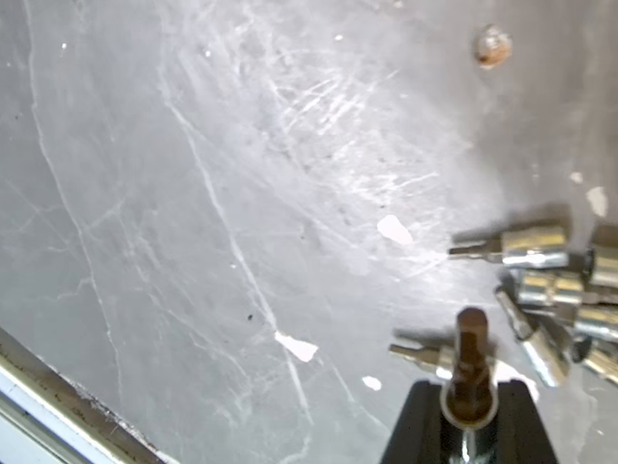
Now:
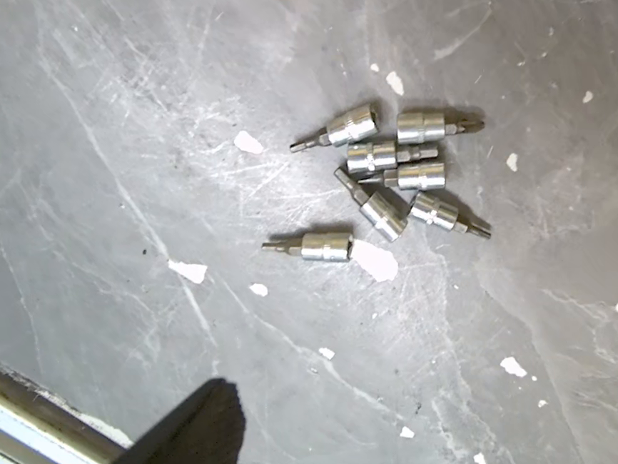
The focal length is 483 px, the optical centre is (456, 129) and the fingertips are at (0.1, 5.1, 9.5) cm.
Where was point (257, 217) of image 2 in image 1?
[386, 311]
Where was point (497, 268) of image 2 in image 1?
out of view
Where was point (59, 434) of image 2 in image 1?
[133, 463]
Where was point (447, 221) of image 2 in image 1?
out of view
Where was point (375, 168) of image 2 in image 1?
[551, 303]
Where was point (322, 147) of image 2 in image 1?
[489, 262]
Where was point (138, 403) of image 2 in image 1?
[218, 456]
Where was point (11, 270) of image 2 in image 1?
[100, 302]
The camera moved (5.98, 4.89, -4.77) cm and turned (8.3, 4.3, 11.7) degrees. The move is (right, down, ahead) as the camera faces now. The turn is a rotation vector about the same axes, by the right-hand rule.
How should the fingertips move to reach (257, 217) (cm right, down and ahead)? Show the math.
Same point in image 1: (386, 311)
Lens distortion: small
Without the rotation = (386, 311) rotated by (-8.3, -4.3, -11.7) degrees = (392, 414)
Shift in y = 414 - 217 = 197 px
Pixels from centre = 414 - 129 = 285 px
Depth = (focal length * move down - pixels from centre * move ahead) / shift = (483 * 4.89 - 285 * (-4.77)) / 197 = (2361.87 - (-1359.45)) / 197 = 3721.32 / 197 = 18.9 cm
Right of the camera: about -7.8 cm
Down from the camera: about 3.2 cm
Offset = (right, down, depth) - fingertips = (-7.8, 3.2, 18.9) - (0.1, 5.1, 9.5) = (-7.9, -1.9, 9.4) cm
Between the fingers? no
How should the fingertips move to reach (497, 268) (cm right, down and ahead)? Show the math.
Same point in image 1: out of view, so can't triangulate
Estimated depth: about 20.5 cm
Right of the camera: about 1.7 cm
Down from the camera: about 5.5 cm
Offset = (right, down, depth) - fingertips = (1.7, 5.5, 20.5) - (0.1, 5.1, 9.5) = (1.6, 0.4, 11.0) cm
Between the fingers? no
